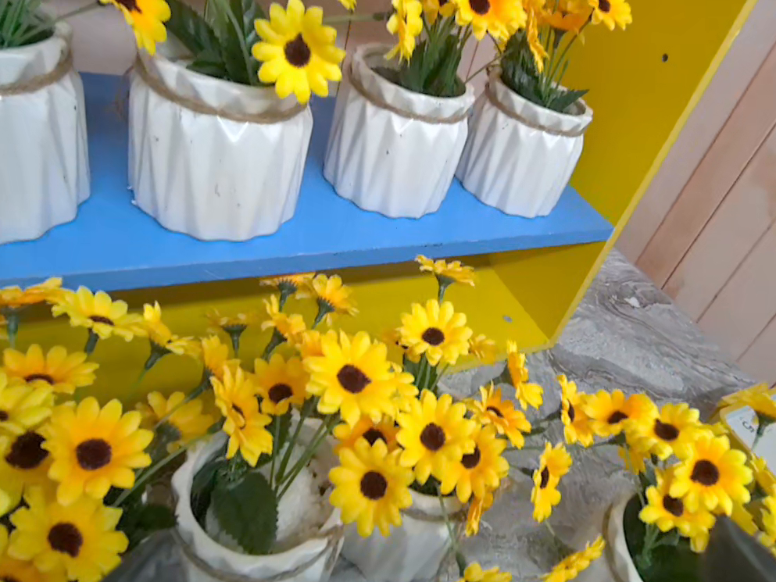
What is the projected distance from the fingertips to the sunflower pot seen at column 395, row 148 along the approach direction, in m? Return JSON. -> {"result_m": 0.247}
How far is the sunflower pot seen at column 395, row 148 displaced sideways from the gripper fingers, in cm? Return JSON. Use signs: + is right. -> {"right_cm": -2.8}
